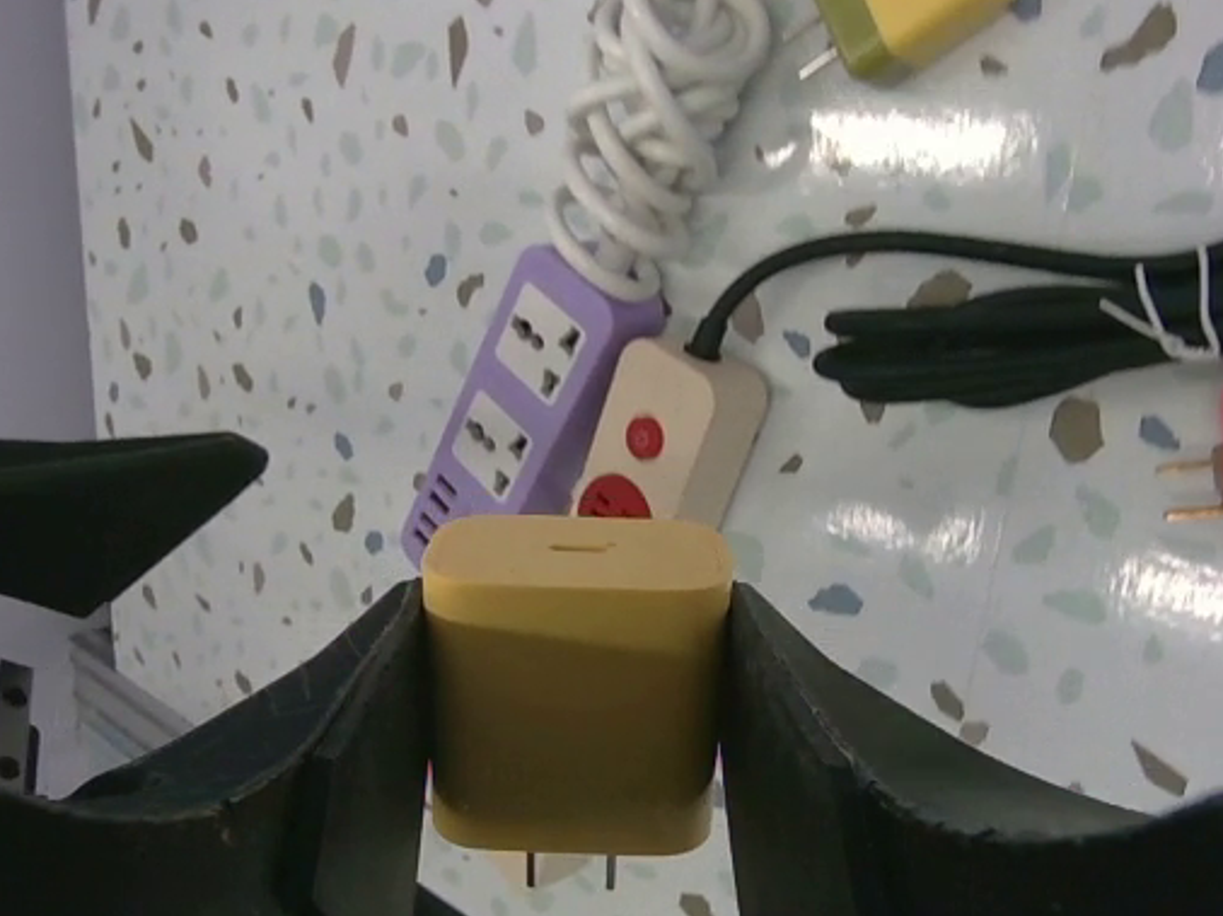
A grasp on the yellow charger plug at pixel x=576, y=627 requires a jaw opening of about 38 mm.
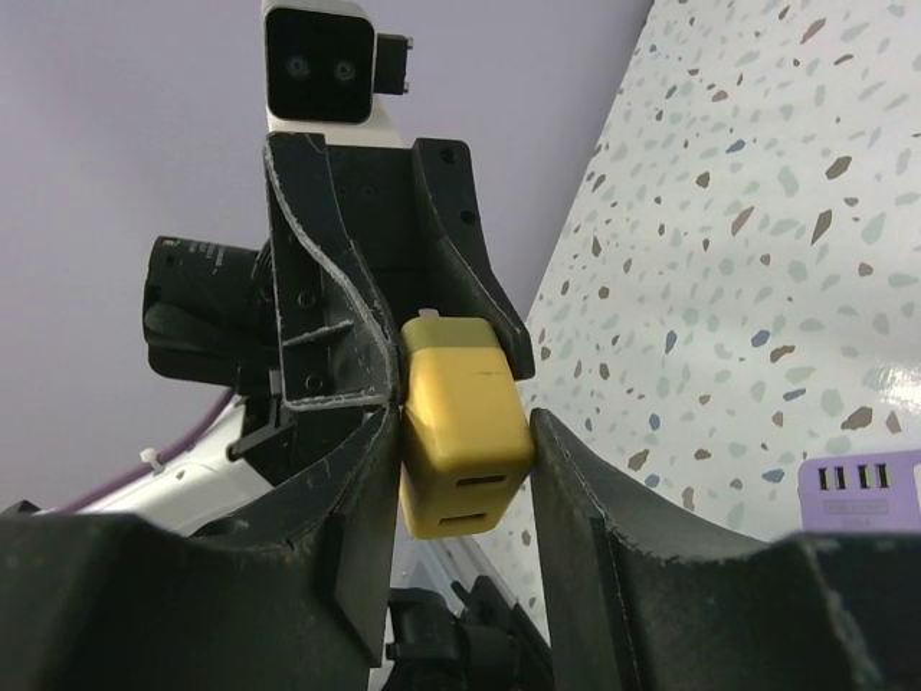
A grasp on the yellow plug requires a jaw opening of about 29 mm.
